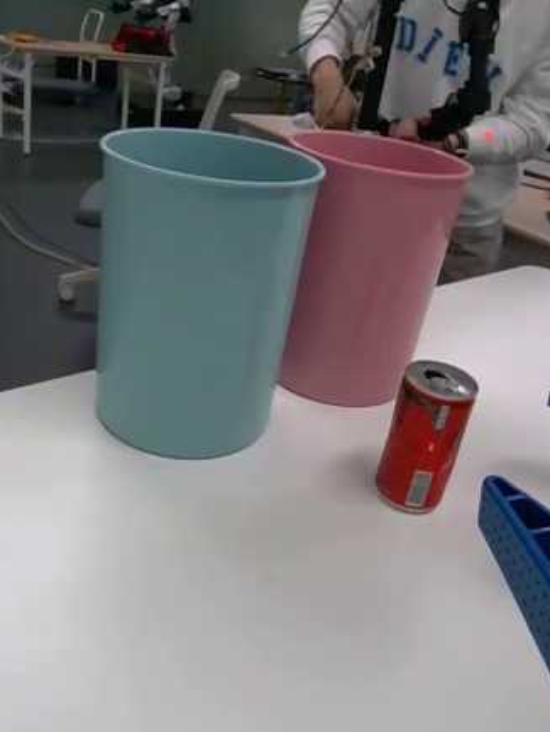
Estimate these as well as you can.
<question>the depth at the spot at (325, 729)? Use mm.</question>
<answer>324</answer>
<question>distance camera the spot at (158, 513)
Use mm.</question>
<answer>415</answer>
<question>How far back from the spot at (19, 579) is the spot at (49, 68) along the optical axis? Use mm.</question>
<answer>4181</answer>
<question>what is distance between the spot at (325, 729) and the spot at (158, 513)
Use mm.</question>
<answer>154</answer>
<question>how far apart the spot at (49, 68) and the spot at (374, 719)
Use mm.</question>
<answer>5073</answer>
